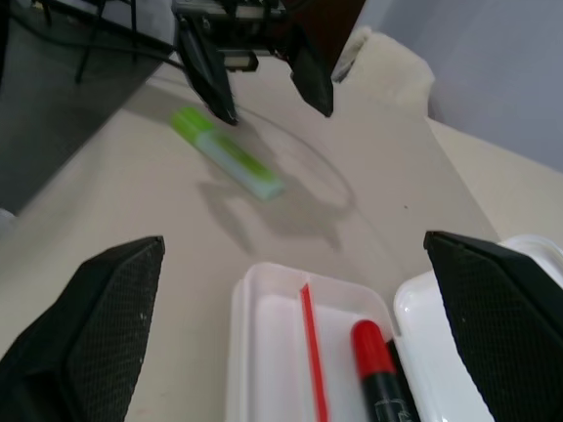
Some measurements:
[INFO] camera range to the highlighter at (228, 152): 308 millimeters
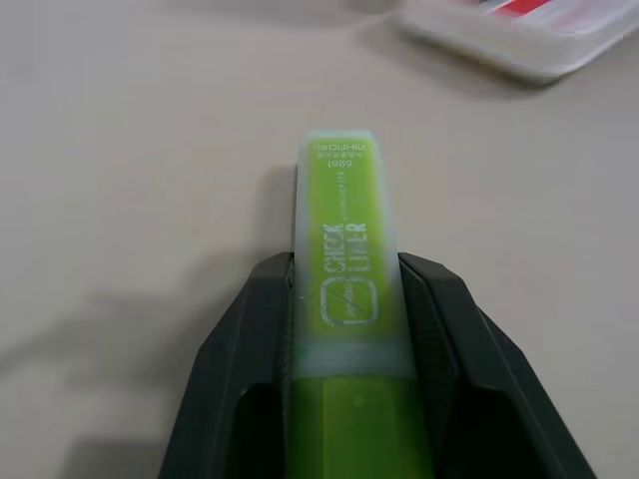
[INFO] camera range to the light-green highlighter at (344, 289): 87 millimeters
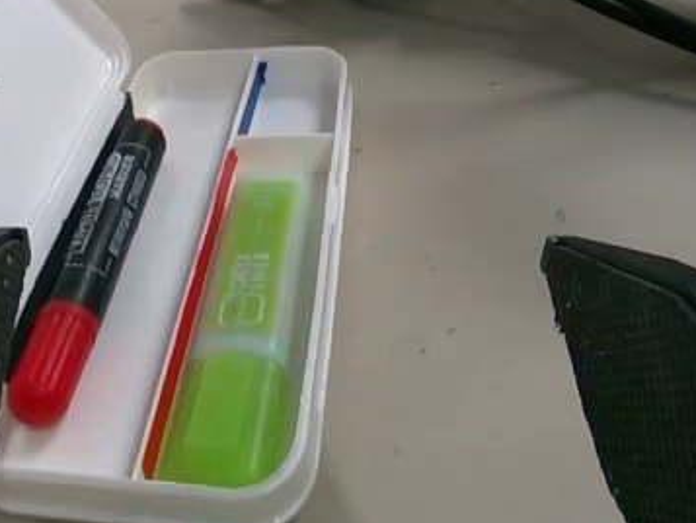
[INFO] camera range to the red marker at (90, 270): 220 millimeters
